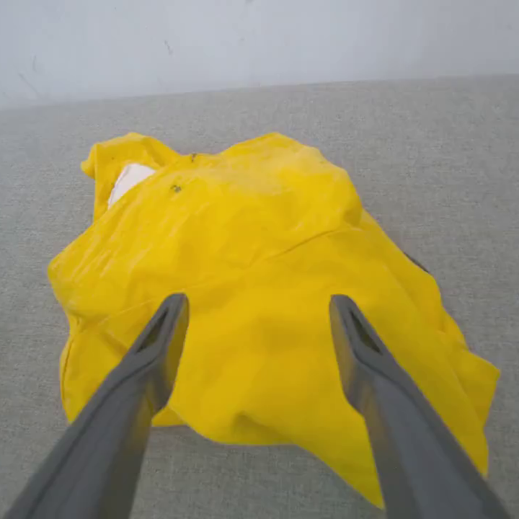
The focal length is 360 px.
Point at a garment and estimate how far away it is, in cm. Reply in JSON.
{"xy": [243, 229], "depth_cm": 14.9}
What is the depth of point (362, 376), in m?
0.08
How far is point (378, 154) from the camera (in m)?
0.28
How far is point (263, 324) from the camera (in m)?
0.13
